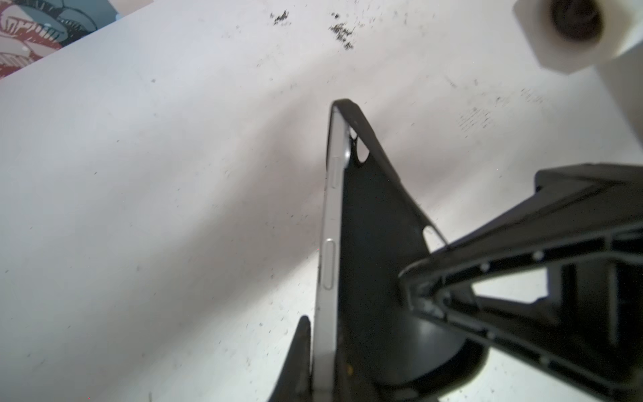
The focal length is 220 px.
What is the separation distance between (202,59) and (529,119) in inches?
16.93

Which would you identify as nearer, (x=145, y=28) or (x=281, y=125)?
(x=281, y=125)

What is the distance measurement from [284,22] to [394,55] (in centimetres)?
16.3

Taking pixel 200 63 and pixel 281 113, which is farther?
pixel 200 63

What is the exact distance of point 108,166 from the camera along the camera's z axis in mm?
260

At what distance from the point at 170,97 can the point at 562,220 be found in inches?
14.39

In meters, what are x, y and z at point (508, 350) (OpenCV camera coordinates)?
(0.069, 0.053, 0.083)

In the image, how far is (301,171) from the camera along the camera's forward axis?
0.260 metres

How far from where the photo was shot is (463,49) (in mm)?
313

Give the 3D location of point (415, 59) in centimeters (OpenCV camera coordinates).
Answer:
(13.0, -17.4, 30.8)

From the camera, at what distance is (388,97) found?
11.42 inches

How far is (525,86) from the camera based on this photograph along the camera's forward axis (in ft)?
0.974

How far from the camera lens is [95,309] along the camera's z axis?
0.712 feet

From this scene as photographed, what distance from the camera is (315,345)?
73 mm

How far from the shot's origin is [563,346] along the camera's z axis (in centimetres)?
8.0

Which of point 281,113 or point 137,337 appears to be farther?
point 281,113

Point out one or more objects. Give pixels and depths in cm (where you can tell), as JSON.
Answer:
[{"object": "silver-edged phone", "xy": [328, 244], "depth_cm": 8.8}, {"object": "black phone case", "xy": [376, 244]}]

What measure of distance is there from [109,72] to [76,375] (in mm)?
324
